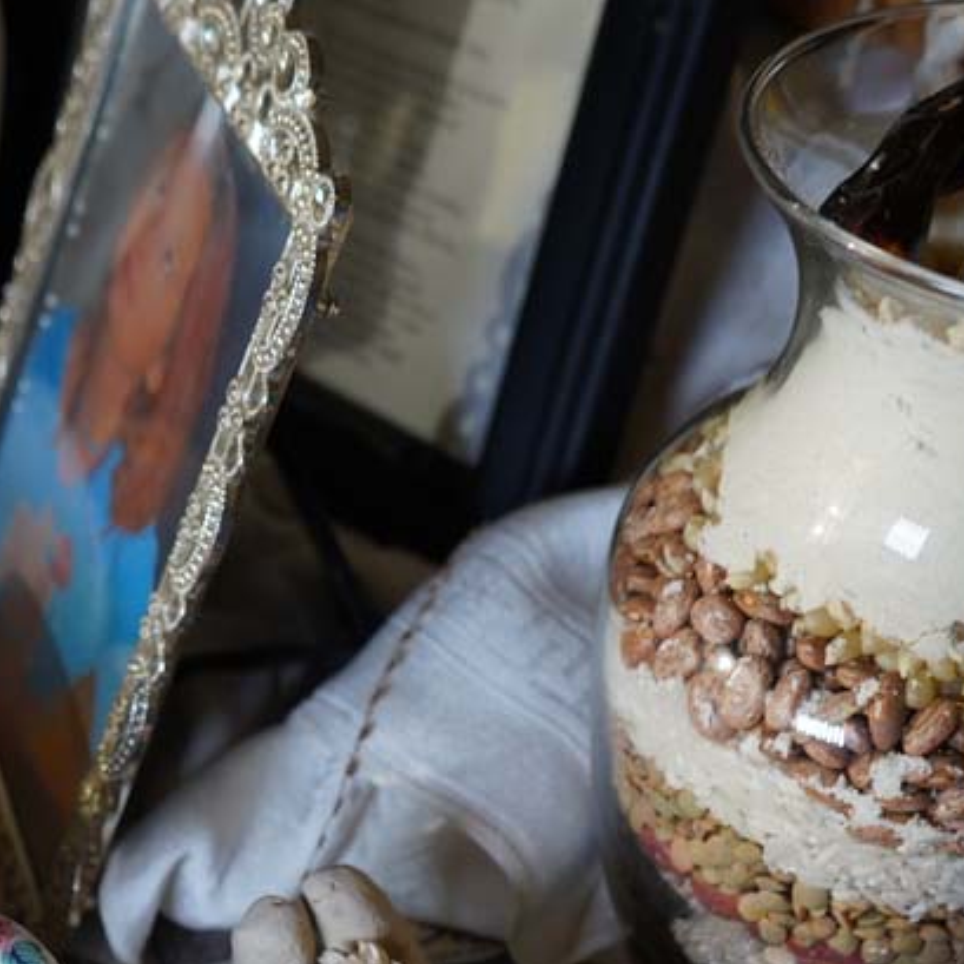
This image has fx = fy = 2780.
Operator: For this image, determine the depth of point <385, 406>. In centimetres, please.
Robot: That's 71.0 centimetres.
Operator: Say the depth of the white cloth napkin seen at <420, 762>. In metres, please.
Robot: Estimated at 0.625 metres.
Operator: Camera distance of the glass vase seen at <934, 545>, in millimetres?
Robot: About 507 millimetres.
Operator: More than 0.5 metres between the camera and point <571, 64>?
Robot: yes
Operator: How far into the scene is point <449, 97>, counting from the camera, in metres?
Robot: I'd say 0.658 metres.
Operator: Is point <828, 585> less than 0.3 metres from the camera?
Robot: no
